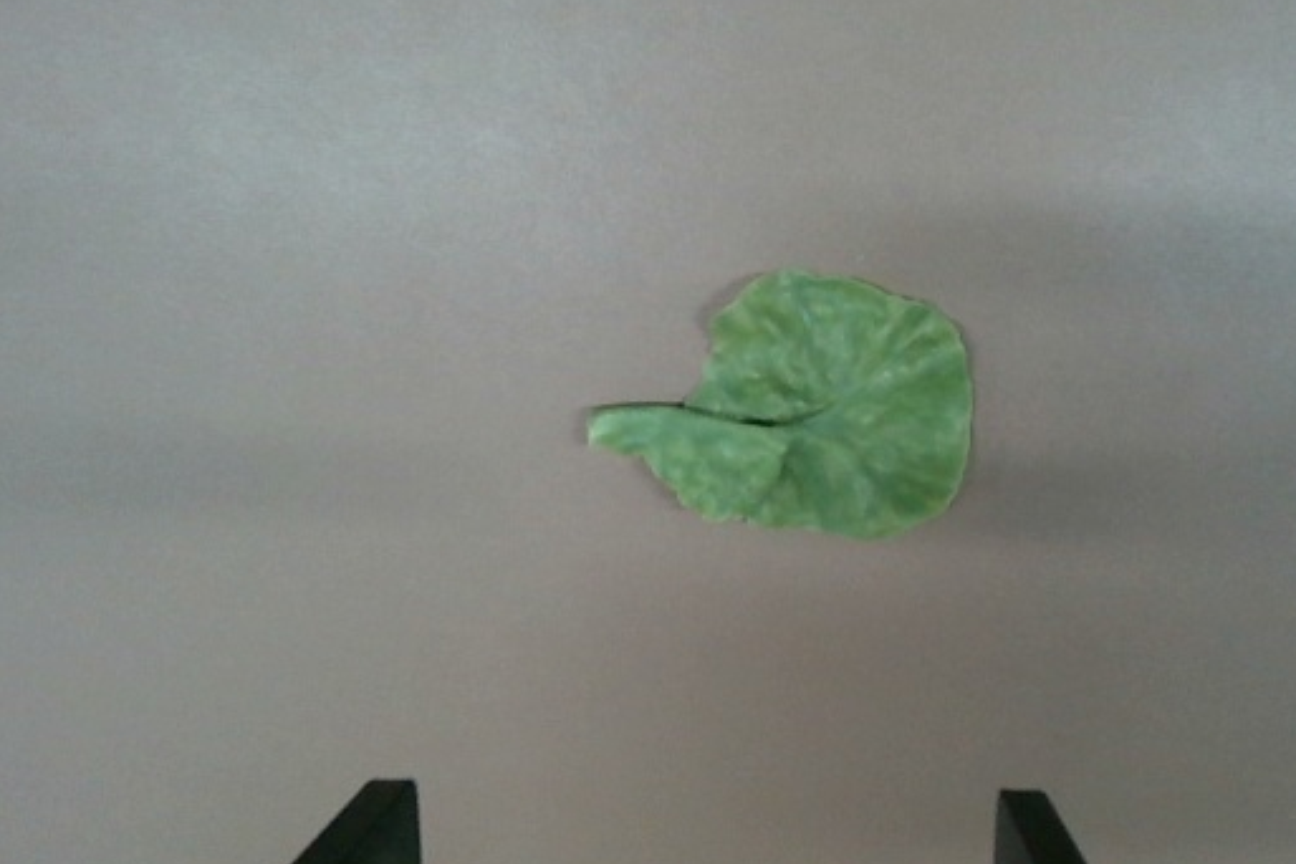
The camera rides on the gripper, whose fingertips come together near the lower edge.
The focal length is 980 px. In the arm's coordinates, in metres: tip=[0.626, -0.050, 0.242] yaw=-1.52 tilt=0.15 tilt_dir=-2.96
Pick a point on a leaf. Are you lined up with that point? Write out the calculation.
Leaf: at (827, 415)
Spot straight below the gripper: (732, 489)
Gap right in the picture ≈ 0.037 m
Gap up in the picture ≈ 0.027 m
Picture right, in the arm's axes = (cos(yaw), sin(yaw)) = (cos(-1.52), sin(-1.52)) = (0.051, -0.999)
Picture up, in the arm's axes = (-sin(yaw), cos(yaw)) = (0.999, 0.051)
Move = gap right * picture right + gap up * picture up = 0.037 * (0.051, -0.999) + 0.027 * (0.999, 0.051) = (0.029, -0.036) m
Target = tip + move = (0.626, -0.050) + (0.029, -0.036) = (0.655, -0.086) m
Distance to move = sqrt(0.029^2 + (-0.036)^2) = 0.046 m
Lined up (within 0.02 m)? 0.046 >= 0.02, so no
